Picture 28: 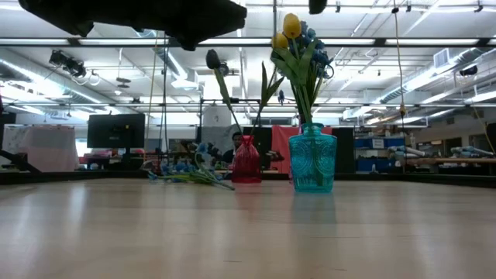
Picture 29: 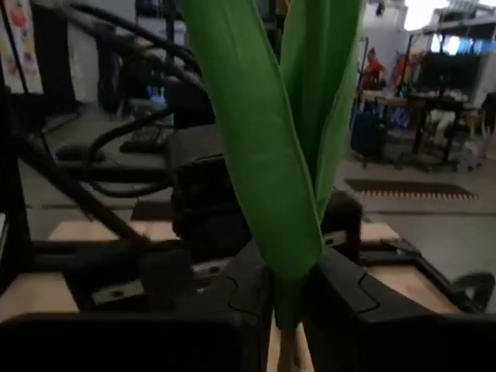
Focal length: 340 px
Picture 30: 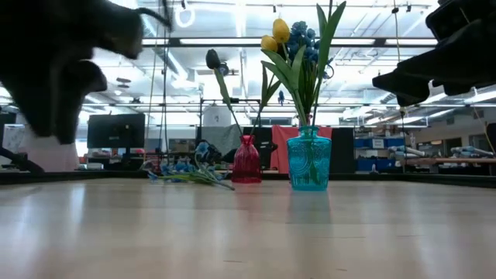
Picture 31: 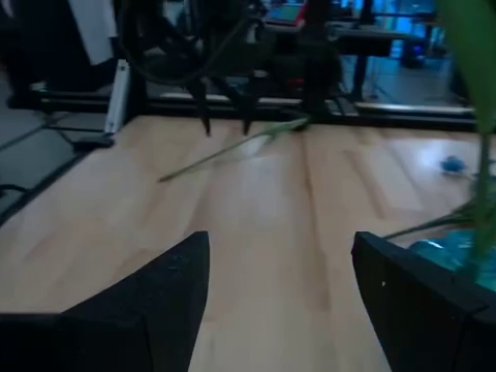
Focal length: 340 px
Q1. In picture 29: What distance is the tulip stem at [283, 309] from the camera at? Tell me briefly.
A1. 8.6 centimeters, roughly.

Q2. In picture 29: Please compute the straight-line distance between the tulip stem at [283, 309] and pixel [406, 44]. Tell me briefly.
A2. Just about 548.6 centimeters.

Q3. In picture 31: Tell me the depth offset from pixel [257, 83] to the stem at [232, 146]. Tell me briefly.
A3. Around 11.2 centimeters deeper.

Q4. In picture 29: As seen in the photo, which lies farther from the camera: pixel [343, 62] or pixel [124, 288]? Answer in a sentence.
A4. Pixel [124, 288] sits farther back.

